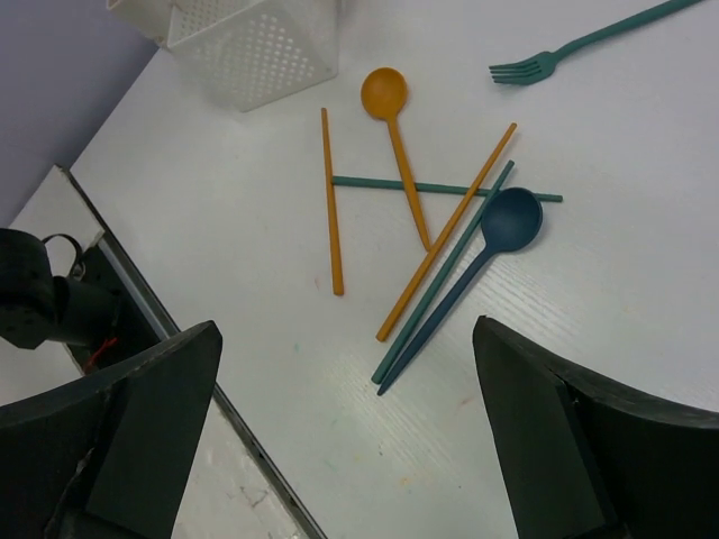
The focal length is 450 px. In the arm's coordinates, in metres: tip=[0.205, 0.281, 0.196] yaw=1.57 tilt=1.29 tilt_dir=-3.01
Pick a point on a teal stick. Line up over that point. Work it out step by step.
Teal stick: pixel (447, 266)
Going straight down, the gripper lands at: (467, 390)
Error right in the image ≈ -0.003 m
Error up in the image ≈ 0.086 m
Image right, in the arm's axes = (cos(yaw), sin(yaw)) = (cos(1.57), sin(1.57)) = (0.001, 1.000)
Image up, in the arm's axes = (-sin(yaw), cos(yaw)) = (-1.000, 0.001)
Move = error right × image right + error up × image up = -0.003 × (0.001, 1.000) + 0.086 × (-1.000, 0.001) = (-0.086, -0.003) m
Goal = tip + move = (0.205, 0.281) + (-0.086, -0.003) = (0.119, 0.278) m
Distance to move = √((-0.086)² + (-0.003)²) = 0.086 m
Already lined up (within 0.02 m)? 0.086 ≥ 0.02, so no
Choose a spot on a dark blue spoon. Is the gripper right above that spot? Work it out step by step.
Dark blue spoon: pixel (512, 213)
Going straight down, the gripper lands at: (467, 390)
Error right in the image ≈ 0.047 m
Error up in the image ≈ 0.112 m
Image right, in the arm's axes = (cos(yaw), sin(yaw)) = (cos(1.57), sin(1.57)) = (0.001, 1.000)
Image up, in the arm's axes = (-sin(yaw), cos(yaw)) = (-1.000, 0.001)
Move = error right × image right + error up × image up = 0.047 × (0.001, 1.000) + 0.112 × (-1.000, 0.001) = (-0.112, 0.047) m
Goal = tip + move = (0.205, 0.281) + (-0.112, 0.047) = (0.093, 0.328) m
Distance to move = √((-0.112)² + 0.047²) = 0.121 m
Lined up (within 0.02 m)? 0.121 ≥ 0.02, so no
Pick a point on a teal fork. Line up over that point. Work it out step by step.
Teal fork: pixel (533, 70)
Going straight down, the gripper lands at: (467, 390)
Error right in the image ≈ 0.078 m
Error up in the image ≈ 0.229 m
Image right, in the arm's axes = (cos(yaw), sin(yaw)) = (cos(1.57), sin(1.57)) = (0.001, 1.000)
Image up, in the arm's axes = (-sin(yaw), cos(yaw)) = (-1.000, 0.001)
Move = error right × image right + error up × image up = 0.078 × (0.001, 1.000) + 0.229 × (-1.000, 0.001) = (-0.229, 0.078) m
Goal = tip + move = (0.205, 0.281) + (-0.229, 0.078) = (-0.024, 0.359) m
Distance to move = √((-0.229)² + 0.078²) = 0.242 m
Already lined up (within 0.02 m)? 0.242 ≥ 0.02, so no
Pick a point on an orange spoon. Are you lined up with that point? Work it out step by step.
Orange spoon: pixel (385, 92)
Going straight down, the gripper lands at: (467, 390)
Error right in the image ≈ -0.038 m
Error up in the image ≈ 0.249 m
Image right, in the arm's axes = (cos(yaw), sin(yaw)) = (cos(1.57), sin(1.57)) = (0.001, 1.000)
Image up, in the arm's axes = (-sin(yaw), cos(yaw)) = (-1.000, 0.001)
Move = error right × image right + error up × image up = -0.038 × (0.001, 1.000) + 0.249 × (-1.000, 0.001) = (-0.249, -0.038) m
Goal = tip + move = (0.205, 0.281) + (-0.249, -0.038) = (-0.044, 0.243) m
Distance to move = √((-0.249)² + (-0.038)²) = 0.252 m
Lined up (within 0.02 m)? 0.252 ≥ 0.02, so no
